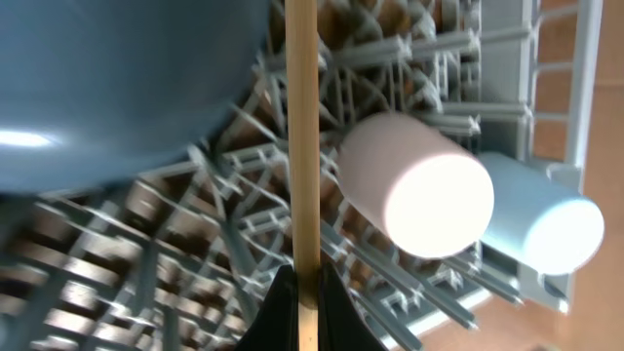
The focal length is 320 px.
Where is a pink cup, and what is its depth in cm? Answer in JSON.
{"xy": [419, 196], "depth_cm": 15.1}
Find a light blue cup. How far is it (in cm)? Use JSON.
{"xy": [536, 219], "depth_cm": 20.5}
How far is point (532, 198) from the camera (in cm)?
21.7
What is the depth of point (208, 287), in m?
0.248
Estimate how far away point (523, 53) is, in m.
0.259
